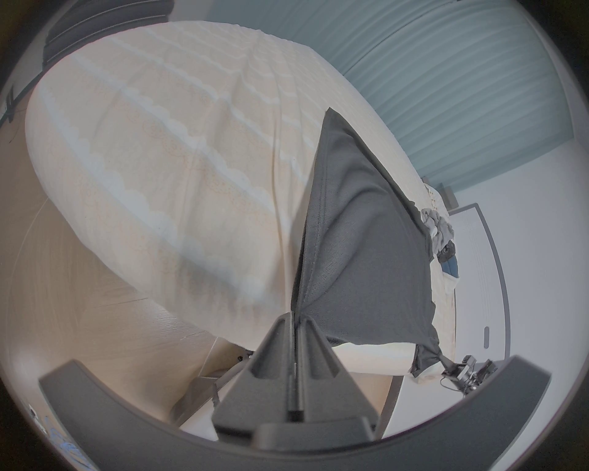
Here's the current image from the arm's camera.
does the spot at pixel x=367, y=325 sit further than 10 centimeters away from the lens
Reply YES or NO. YES
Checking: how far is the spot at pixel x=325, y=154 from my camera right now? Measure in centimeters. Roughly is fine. around 22 centimeters
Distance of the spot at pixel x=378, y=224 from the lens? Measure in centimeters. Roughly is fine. around 24 centimeters
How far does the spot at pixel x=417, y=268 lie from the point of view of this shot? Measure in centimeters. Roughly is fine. around 33 centimeters
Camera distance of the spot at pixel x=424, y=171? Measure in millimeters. around 1379 millimeters
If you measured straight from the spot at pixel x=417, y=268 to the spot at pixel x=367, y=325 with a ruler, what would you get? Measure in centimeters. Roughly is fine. around 27 centimeters
